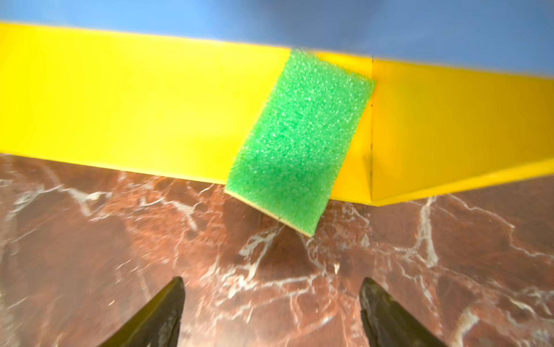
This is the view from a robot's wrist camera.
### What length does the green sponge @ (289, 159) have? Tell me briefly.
I'd put the green sponge @ (289, 159) at 115 mm.

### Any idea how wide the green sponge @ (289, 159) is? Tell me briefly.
Somewhere near 65 mm.

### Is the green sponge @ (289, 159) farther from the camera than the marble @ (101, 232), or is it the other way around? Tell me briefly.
The marble, it's more distant.

